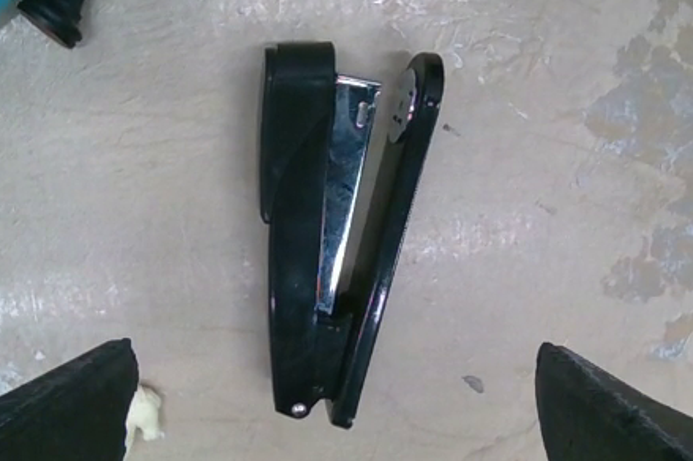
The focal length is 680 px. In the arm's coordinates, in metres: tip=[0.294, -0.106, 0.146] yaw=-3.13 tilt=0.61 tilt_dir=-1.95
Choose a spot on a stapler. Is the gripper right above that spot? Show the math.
Stapler: pixel (332, 234)
Where the gripper would land: (270, 228)
Offset right in the image ≈ 0.023 m
Offset up in the image ≈ -0.004 m
Image right, in the arm's axes = (cos(yaw), sin(yaw)) = (cos(-3.13), sin(-3.13)) = (-1.000, -0.012)
Image up, in the arm's axes = (-sin(yaw), cos(yaw)) = (0.012, -1.000)
Move = offset right * image right + offset up * image up = 0.023 * (-1.000, -0.012) + (-0.004) * (0.012, -1.000) = (-0.023, 0.004) m
Goal = tip + move = (0.294, -0.106) + (-0.023, 0.004) = (0.271, -0.102) m
Distance to move = sqrt((-0.023)^2 + 0.004^2) = 0.023 m
Lined up (within 0.02 m)? 0.023 >= 0.02, so no
